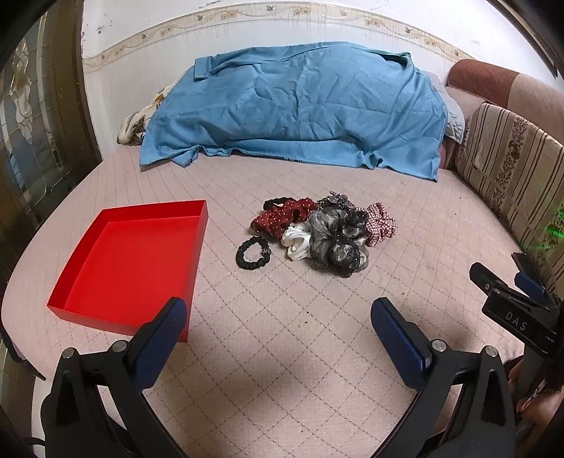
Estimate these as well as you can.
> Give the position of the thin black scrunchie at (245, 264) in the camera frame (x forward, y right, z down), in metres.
(0.292, -0.047, 0.039)
